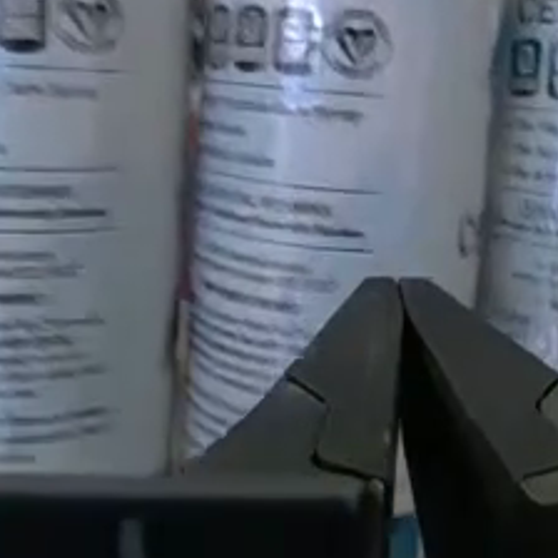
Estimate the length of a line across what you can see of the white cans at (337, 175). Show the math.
True size ≈ 5.4 cm
Edges: (198, 169), (484, 183)
Apparent size = √((484 − 198)² + (183 − 169)²) = 286 px
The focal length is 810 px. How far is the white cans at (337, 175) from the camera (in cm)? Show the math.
Depth = focal length × true size ÷ apparent size = 810 × 5.4 ÷ 286 = 15.3 cm
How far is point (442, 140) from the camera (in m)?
0.144
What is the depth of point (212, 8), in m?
0.152
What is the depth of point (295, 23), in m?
0.140
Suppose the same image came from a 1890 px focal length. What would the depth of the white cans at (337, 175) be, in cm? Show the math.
Depth = focal length × true size ÷ apparent size = 1890 × 5.4 ÷ 286 = 35.7 cm
